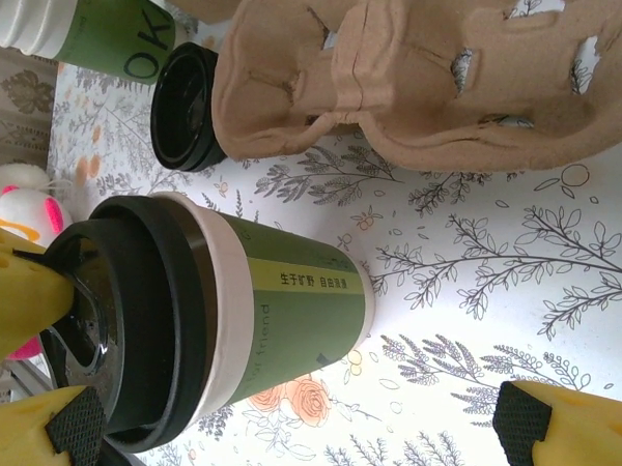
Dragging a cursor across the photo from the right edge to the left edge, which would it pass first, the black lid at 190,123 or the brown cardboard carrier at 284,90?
the brown cardboard carrier

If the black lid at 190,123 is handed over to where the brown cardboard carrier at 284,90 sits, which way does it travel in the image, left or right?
right

